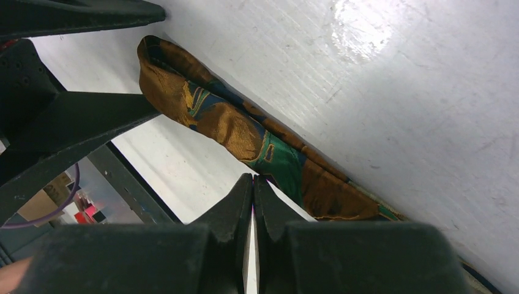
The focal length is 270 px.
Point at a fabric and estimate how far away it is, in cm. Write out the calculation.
Location: (182, 90)
Edge pixels: (247, 165), (278, 123)
Size in the image = sqrt((278 - 247)^2 + (165 - 123)^2) = 52 px
True size ≈ 2.8 cm
Depth = focal length * true size / size in the image = 270 * 2.8 / 52 = 14.5 cm
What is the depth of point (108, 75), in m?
0.245
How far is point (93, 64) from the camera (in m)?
0.252
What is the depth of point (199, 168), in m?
0.223
